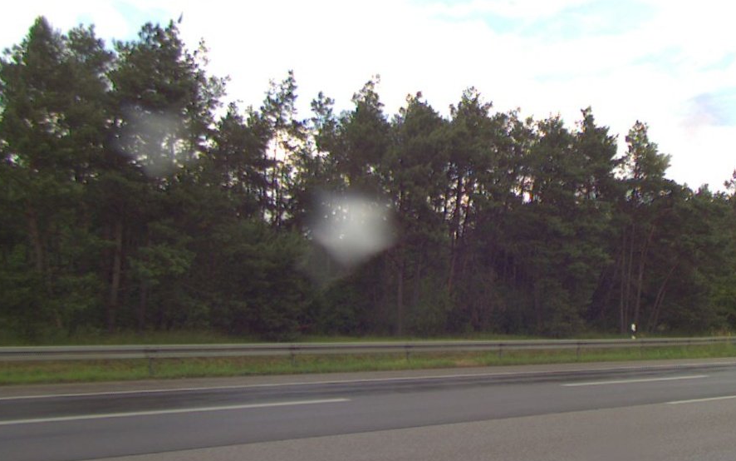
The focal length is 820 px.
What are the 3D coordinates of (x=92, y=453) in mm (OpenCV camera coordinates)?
(-2938, 2305, 8964)

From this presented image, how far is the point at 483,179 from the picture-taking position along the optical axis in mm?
41452

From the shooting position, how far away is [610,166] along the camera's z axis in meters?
49.6

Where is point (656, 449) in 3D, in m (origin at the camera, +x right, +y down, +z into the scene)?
(3.30, 2.39, 8.99)

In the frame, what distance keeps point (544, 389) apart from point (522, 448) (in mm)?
7690

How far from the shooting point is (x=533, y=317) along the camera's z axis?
46.4m

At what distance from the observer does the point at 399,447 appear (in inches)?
358

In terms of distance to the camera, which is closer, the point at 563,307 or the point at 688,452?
the point at 688,452

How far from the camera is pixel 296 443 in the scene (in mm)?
9504

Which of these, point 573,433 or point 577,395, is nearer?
point 573,433

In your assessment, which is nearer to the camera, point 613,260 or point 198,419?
point 198,419

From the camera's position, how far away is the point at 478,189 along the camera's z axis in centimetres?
4178

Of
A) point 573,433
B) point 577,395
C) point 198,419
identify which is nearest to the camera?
point 573,433

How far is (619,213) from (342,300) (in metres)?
19.5

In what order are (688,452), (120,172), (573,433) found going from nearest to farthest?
1. (688,452)
2. (573,433)
3. (120,172)

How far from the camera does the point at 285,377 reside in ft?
64.5

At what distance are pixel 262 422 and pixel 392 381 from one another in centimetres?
715

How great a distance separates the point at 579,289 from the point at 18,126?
2973cm

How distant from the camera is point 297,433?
33.5ft

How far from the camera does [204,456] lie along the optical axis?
28.3ft

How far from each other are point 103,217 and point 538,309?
24549mm

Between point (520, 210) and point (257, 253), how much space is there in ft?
58.0

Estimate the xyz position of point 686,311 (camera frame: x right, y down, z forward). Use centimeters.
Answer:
(2084, 504, 5207)
